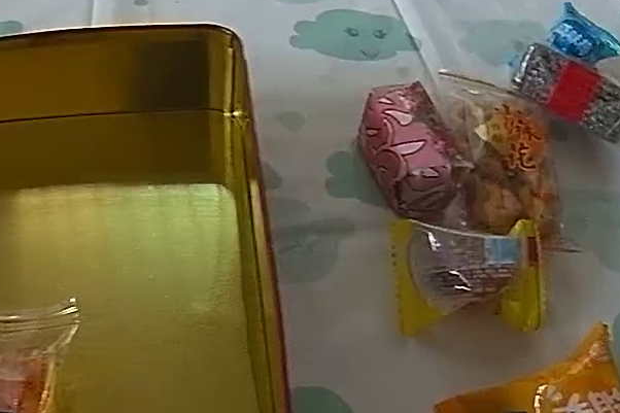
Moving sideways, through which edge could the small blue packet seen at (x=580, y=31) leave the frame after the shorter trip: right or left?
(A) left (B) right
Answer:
B
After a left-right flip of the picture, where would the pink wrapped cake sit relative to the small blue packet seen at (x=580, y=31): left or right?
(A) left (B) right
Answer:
B
